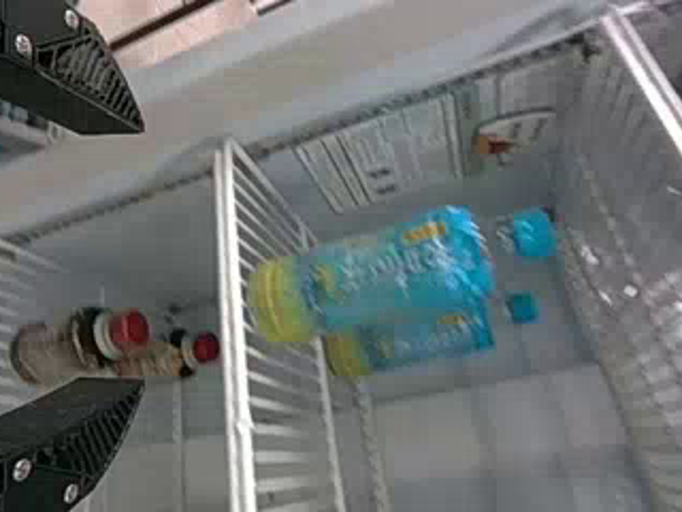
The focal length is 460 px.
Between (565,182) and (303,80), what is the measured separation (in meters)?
0.312

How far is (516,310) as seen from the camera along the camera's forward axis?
454 mm

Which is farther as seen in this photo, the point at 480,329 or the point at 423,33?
the point at 480,329

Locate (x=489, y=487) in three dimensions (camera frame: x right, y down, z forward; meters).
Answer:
(0.164, 0.258, 0.528)

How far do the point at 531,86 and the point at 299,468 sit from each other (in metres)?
0.363

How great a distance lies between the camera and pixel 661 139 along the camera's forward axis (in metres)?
0.274

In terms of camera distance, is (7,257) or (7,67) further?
(7,257)

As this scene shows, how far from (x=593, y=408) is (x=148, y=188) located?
0.519m

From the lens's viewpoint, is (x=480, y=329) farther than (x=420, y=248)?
Yes

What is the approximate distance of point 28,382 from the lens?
1.426 feet

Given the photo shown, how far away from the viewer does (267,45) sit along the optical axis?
32.1 cm

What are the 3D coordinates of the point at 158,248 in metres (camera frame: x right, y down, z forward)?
(-0.214, -0.009, 0.528)

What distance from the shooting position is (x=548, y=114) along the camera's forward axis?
1.385ft

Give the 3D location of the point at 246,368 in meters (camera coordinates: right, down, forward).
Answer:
(-0.061, 0.072, 0.293)

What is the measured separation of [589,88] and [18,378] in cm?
57.3

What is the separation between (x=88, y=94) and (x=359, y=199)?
15.10 inches

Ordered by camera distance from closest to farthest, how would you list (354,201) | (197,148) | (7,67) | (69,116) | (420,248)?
(7,67), (69,116), (420,248), (197,148), (354,201)

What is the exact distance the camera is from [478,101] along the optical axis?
0.395 m

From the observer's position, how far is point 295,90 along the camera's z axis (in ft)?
1.159

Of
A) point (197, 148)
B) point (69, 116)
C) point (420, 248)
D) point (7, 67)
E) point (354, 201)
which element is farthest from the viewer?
point (354, 201)

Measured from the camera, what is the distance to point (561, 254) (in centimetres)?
58.4

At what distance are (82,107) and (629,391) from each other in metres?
0.547

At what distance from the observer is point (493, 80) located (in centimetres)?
37.5
